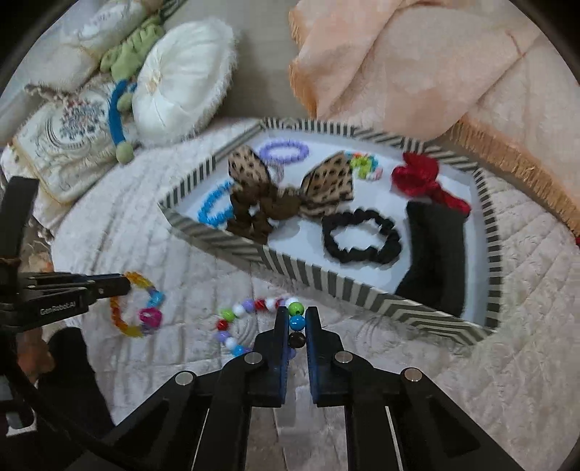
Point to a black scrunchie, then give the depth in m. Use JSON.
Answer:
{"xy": [360, 235], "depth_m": 0.193}

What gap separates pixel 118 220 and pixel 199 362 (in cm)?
28.6

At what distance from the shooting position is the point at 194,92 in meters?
0.340

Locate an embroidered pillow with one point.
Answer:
(65, 141)

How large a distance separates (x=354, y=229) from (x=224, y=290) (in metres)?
0.126

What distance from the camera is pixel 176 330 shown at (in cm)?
16.0

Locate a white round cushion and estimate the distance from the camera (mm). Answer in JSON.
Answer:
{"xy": [181, 79], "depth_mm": 321}

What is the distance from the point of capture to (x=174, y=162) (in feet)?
1.185

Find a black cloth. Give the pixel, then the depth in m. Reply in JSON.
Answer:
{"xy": [435, 253], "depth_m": 0.137}

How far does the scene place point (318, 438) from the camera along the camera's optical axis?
10.5cm

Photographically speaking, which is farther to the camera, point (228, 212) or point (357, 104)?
point (357, 104)

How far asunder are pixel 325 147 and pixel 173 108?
1.160 feet

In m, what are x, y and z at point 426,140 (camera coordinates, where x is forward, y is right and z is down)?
(0.281, 0.219, -0.191)

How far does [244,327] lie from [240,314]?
1.0 cm

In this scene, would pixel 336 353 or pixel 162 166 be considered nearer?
pixel 336 353

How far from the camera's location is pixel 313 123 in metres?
0.283

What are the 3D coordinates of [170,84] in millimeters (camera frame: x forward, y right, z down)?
(332, -271, -385)

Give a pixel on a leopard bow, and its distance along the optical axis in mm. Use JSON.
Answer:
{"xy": [290, 191], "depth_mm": 209}

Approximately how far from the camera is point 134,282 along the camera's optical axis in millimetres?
189

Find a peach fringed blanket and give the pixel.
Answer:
(417, 61)

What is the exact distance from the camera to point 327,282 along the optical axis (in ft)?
0.485

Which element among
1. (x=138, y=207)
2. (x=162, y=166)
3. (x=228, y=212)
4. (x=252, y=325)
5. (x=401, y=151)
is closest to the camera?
(x=252, y=325)

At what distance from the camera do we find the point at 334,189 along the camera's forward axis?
196 mm
